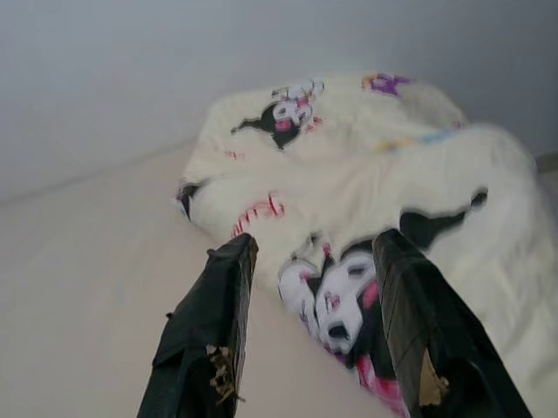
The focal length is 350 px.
In camera coordinates, point x=355, y=107 has a depth of 74 centimetres.
Looking at point x=207, y=225 and point x=289, y=47, the one further back is point x=289, y=47.
Measured from the camera, point x=329, y=267 is 39 centimetres away.
The range from the camera to point x=321, y=232 is 43 centimetres.
